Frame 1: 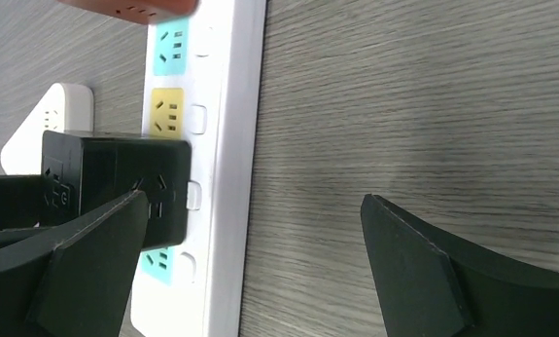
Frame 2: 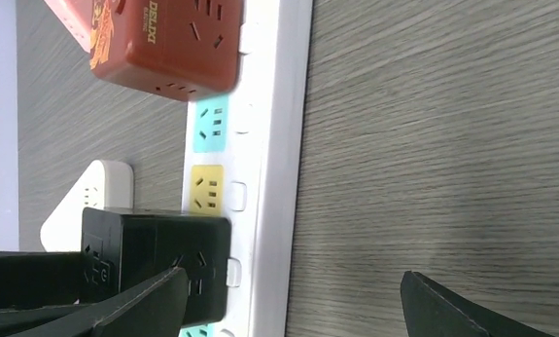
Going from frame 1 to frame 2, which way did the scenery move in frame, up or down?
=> Down.
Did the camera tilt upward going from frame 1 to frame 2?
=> Yes.
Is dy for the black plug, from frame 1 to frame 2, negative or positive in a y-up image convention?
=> Negative.
